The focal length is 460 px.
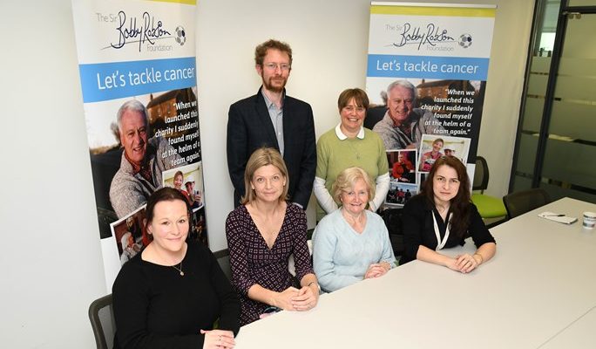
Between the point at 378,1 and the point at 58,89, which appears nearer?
the point at 58,89

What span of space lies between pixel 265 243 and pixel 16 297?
149cm

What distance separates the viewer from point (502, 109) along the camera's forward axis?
5.51m

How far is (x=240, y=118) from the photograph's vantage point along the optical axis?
316 cm

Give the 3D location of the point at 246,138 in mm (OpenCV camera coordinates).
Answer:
(-363, -253, 3197)

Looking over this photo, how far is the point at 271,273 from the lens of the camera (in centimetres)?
246

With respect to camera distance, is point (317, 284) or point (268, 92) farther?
point (268, 92)

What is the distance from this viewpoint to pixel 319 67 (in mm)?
4184

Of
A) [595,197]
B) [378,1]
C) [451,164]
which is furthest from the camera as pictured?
[595,197]

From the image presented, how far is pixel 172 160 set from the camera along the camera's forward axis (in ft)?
9.45

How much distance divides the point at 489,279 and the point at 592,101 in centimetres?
369

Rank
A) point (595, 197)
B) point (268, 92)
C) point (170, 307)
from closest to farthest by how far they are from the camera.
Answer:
point (170, 307) → point (268, 92) → point (595, 197)

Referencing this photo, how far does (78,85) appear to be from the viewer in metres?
2.71

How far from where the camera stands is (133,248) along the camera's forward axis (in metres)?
2.67

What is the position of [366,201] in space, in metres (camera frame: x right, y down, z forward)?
(0.38, 0.15, 2.56)

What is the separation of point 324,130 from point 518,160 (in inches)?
115

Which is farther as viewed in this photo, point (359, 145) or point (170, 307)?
point (359, 145)

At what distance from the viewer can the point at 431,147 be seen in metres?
4.23

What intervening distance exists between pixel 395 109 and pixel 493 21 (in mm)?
1142

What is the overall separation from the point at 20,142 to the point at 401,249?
234 centimetres

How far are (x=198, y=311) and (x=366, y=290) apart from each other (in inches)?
32.0

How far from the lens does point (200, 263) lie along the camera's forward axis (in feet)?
6.93

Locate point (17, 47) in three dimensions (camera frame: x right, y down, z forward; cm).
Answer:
(-147, -67, 240)
